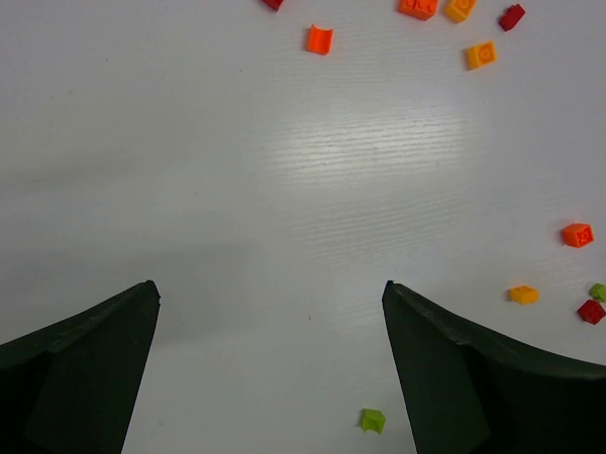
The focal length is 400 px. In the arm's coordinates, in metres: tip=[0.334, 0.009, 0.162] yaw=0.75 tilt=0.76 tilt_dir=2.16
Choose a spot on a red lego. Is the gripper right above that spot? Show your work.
Red lego: at (512, 15)
Spot straight below the gripper: (246, 243)
Error right in the image ≈ 0.206 m
Error up in the image ≈ 0.171 m
Image right, in the arm's axes = (cos(yaw), sin(yaw)) = (cos(0.75), sin(0.75)) = (0.732, 0.682)
Image up, in the arm's axes = (-sin(yaw), cos(yaw)) = (-0.682, 0.732)
Move = error right * image right + error up * image up = 0.206 * (0.732, 0.682) + 0.171 * (-0.682, 0.732) = (0.034, 0.266) m
Goal = tip + move = (0.334, 0.009) + (0.034, 0.266) = (0.368, 0.275) m
Length of the move = sqrt(0.034^2 + 0.266^2) = 0.268 m
Lined up (within 0.02 m)? 0.268 >= 0.02, so no
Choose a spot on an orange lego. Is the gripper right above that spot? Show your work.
Orange lego: at (578, 234)
Spot straight below the gripper: (246, 243)
Error right in the image ≈ 0.286 m
Error up in the image ≈ 0.000 m
Image right, in the arm's axes = (cos(yaw), sin(yaw)) = (cos(0.75), sin(0.75)) = (0.732, 0.682)
Image up, in the arm's axes = (-sin(yaw), cos(yaw)) = (-0.682, 0.732)
Move = error right * image right + error up * image up = 0.286 * (0.732, 0.682) + 0.000 * (-0.682, 0.732) = (0.209, 0.195) m
Goal = tip + move = (0.334, 0.009) + (0.209, 0.195) = (0.543, 0.204) m
Length of the move = sqrt(0.209^2 + 0.195^2) = 0.286 m
Lined up (within 0.02 m)? 0.286 >= 0.02, so no
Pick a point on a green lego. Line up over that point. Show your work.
Green lego: at (374, 421)
Spot straight below the gripper: (246, 243)
Error right in the image ≈ 0.107 m
Error up in the image ≈ -0.158 m
Image right, in the arm's axes = (cos(yaw), sin(yaw)) = (cos(0.75), sin(0.75)) = (0.732, 0.682)
Image up, in the arm's axes = (-sin(yaw), cos(yaw)) = (-0.682, 0.732)
Move = error right * image right + error up * image up = 0.107 * (0.732, 0.682) + (-0.158) * (-0.682, 0.732) = (0.186, -0.043) m
Goal = tip + move = (0.334, 0.009) + (0.186, -0.043) = (0.520, -0.034) m
Length of the move = sqrt(0.186^2 + (-0.043)^2) = 0.191 m
Lined up before moving (within 0.02 m)? 0.191 >= 0.02, so no
